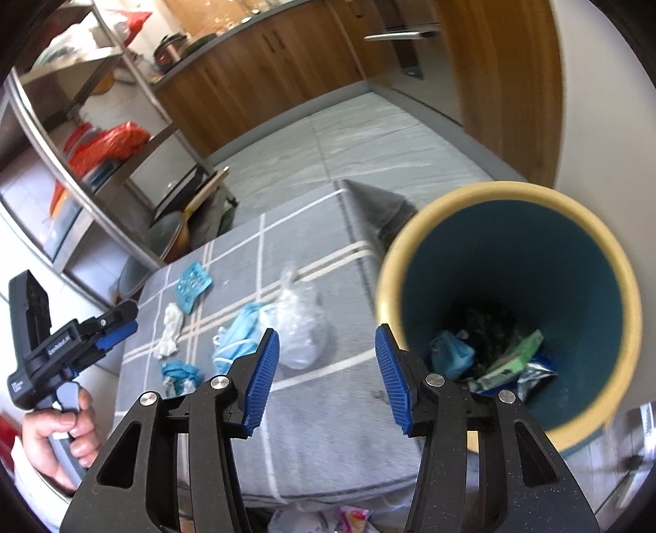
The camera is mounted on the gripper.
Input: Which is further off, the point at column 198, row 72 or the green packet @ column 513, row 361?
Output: the point at column 198, row 72
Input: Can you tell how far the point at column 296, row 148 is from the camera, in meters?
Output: roughly 1.13 m
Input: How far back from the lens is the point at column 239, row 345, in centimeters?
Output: roughly 23 cm
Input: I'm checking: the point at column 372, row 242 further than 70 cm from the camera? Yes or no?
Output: no
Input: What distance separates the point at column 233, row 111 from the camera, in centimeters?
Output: roughly 129 cm
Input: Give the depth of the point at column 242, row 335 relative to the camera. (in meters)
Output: roughly 0.24 m
